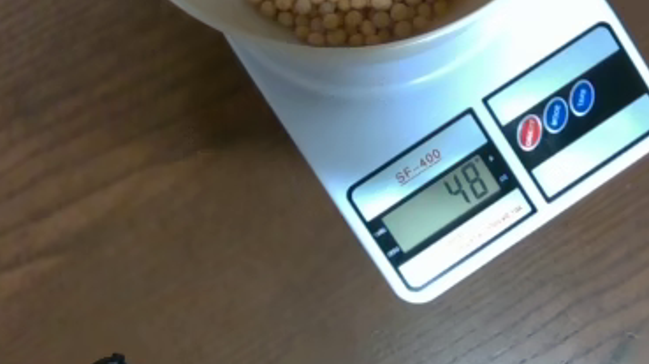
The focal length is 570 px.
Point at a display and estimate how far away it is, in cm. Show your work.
Position in the image: (463, 189)
Edge pixels: (392, 236), (490, 171)
Size in the image = √((490 - 392)² + (236 - 171)²) = 118 px
Physical size ≈ 5.2 cm
Depth = focal length × physical size / size in the image = 570 × 5.2 / 118 = 25.1 cm
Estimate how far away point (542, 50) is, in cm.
25.5
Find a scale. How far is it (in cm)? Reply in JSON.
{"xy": [498, 123], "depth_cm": 25.4}
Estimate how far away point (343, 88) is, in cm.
24.8
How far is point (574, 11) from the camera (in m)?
0.26
